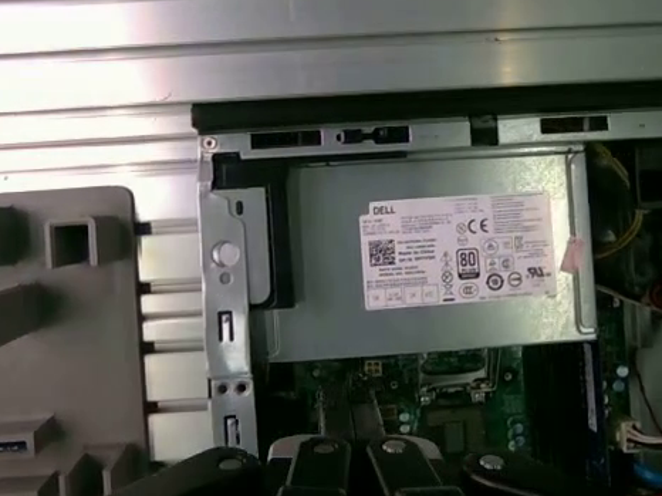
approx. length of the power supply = 12.1 cm
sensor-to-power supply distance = 22.4 cm
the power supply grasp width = 7.8 cm
